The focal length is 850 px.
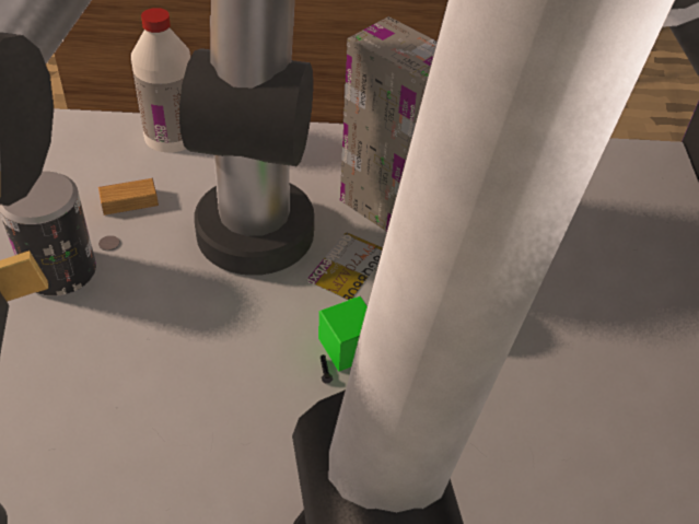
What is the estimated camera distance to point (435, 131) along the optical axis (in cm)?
33.9

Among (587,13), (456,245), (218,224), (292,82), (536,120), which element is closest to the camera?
(587,13)

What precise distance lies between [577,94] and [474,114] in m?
0.04

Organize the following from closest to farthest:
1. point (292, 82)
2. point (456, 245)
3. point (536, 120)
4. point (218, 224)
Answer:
point (536, 120), point (456, 245), point (292, 82), point (218, 224)

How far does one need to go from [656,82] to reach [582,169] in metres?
2.31

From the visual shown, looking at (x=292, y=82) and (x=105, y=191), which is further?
(x=105, y=191)

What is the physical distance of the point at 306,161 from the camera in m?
1.02

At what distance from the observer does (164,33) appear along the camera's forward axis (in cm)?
93.2

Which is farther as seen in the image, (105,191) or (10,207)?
(105,191)

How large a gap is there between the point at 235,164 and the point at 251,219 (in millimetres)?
71

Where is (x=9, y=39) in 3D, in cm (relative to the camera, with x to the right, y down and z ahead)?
(-18.9, -12.3, 46.8)

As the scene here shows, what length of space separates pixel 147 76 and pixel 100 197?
14.6 cm

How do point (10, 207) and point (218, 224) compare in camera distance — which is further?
point (218, 224)

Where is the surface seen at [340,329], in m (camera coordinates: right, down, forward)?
(-0.008, 0.063, 0.788)

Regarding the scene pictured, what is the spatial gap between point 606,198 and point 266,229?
411mm

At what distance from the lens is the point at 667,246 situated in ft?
3.11

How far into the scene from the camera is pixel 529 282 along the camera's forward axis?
38.0 cm

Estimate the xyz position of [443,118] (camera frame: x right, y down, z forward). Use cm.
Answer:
(3.7, -5.6, 33.2)

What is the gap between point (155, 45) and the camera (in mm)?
932

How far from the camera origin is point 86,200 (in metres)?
0.96

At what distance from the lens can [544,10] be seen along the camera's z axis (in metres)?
0.28

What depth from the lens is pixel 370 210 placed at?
3.099 feet

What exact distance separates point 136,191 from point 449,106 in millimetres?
677
